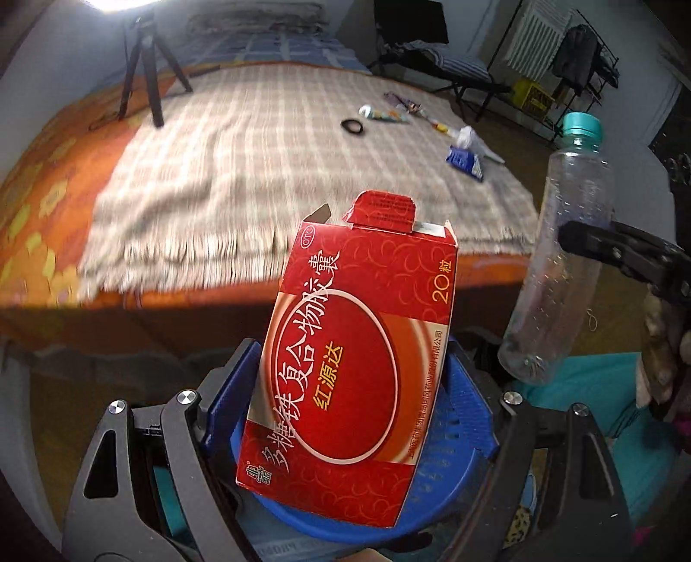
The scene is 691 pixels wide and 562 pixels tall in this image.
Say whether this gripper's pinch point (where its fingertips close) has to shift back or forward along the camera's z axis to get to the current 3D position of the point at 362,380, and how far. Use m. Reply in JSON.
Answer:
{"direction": "back", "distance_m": 0.034}

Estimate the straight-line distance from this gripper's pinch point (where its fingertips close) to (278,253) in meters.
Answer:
0.118

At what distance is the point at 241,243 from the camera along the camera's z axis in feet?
0.697

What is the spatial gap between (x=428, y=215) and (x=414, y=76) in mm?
2063

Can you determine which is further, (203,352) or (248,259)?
(203,352)

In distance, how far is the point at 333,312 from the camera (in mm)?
107

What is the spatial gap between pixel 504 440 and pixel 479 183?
387 mm

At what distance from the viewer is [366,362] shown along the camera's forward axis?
9.9 centimetres

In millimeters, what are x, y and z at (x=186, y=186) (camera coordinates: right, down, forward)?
(-160, -87, 220)

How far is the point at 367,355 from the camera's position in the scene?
100 mm

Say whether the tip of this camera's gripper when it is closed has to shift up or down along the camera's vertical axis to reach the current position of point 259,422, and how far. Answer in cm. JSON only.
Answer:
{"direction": "down", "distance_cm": 2.8}

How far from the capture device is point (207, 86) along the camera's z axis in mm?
353

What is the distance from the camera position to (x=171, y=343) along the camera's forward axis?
0.242 meters

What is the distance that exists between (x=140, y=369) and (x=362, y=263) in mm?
505

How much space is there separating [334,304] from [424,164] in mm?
311

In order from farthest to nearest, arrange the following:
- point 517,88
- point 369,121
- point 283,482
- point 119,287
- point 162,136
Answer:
point 517,88
point 369,121
point 162,136
point 119,287
point 283,482

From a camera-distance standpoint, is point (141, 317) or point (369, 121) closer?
point (141, 317)

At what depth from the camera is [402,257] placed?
11.1 centimetres

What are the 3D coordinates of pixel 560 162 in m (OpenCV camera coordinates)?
(0.131, -0.068, 0.113)

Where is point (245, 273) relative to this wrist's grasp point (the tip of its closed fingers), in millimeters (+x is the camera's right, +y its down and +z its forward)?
(-81, -35, 71)

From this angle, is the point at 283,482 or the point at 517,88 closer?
the point at 283,482

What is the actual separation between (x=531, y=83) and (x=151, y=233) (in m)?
2.410

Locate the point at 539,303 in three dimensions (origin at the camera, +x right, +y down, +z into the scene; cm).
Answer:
(12.8, 2.0, 14.4)

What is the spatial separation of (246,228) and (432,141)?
35.3 cm

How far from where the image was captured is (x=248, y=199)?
23.4 cm

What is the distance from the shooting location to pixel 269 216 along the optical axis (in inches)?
9.13

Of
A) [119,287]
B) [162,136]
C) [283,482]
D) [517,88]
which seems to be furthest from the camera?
[517,88]
